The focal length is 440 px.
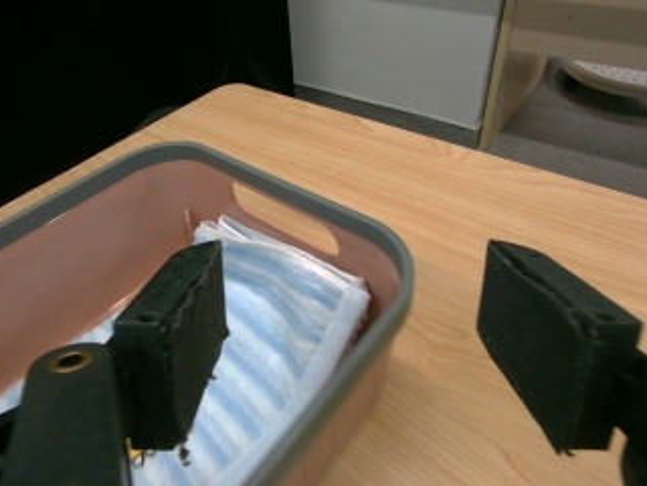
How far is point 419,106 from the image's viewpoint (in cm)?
143.0

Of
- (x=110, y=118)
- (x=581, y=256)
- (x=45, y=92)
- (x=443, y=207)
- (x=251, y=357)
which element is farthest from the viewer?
(x=110, y=118)

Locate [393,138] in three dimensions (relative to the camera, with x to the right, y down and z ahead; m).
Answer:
(0.066, -0.099, 0.418)

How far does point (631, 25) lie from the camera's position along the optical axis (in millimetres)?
1032

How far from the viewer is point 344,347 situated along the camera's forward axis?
209mm

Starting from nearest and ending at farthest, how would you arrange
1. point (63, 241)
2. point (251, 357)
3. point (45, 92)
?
point (251, 357) < point (63, 241) < point (45, 92)

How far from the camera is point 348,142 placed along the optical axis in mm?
418

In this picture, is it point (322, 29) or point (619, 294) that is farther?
point (322, 29)

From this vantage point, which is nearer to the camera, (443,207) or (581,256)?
(581,256)

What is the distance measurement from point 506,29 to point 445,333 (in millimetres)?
1173

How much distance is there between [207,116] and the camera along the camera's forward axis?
1.568 feet

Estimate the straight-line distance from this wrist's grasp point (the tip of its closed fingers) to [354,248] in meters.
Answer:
0.101

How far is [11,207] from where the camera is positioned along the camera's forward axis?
38.4 centimetres

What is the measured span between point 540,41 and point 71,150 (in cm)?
138.7

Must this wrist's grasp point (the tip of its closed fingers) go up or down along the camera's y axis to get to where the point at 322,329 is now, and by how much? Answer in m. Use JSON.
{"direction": "down", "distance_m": 0.034}

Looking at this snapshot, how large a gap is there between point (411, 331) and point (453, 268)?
60 millimetres

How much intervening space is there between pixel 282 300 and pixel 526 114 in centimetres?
158.3

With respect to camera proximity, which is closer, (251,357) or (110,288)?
(251,357)

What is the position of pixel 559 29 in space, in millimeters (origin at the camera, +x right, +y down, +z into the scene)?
(596, -540, 1113)

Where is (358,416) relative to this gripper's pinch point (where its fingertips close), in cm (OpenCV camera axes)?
(1.0, 7.6, 9.6)

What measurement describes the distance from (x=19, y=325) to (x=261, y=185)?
15.8cm

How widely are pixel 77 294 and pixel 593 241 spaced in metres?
0.339

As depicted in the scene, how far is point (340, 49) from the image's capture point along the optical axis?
1445 millimetres

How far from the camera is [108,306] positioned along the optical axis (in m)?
0.285

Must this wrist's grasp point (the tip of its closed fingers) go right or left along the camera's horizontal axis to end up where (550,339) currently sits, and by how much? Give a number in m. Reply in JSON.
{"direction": "right", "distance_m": 0.031}

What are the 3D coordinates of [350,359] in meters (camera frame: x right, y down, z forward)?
(0.009, 0.040, 0.152)

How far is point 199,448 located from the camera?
0.647 feet
